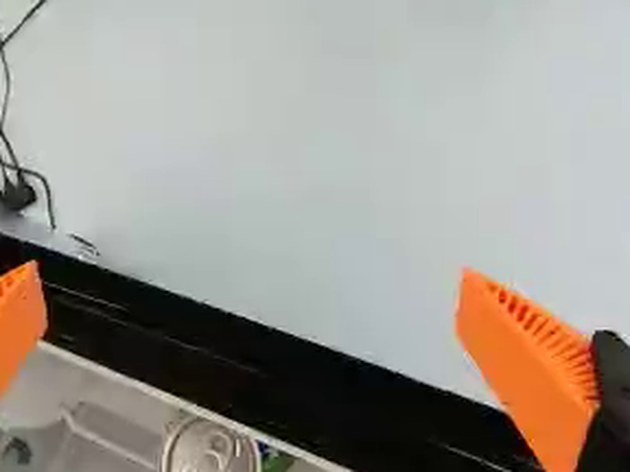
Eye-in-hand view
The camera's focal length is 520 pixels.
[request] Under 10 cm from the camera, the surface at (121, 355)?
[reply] No
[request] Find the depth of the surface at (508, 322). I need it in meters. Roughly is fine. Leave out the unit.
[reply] 0.16
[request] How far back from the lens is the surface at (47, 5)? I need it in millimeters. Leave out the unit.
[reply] 1260
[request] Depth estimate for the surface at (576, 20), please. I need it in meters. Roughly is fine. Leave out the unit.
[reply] 1.13
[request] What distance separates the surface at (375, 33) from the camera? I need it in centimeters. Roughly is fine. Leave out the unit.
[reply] 116
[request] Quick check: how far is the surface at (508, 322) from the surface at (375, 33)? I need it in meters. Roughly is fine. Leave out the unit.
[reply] 1.11
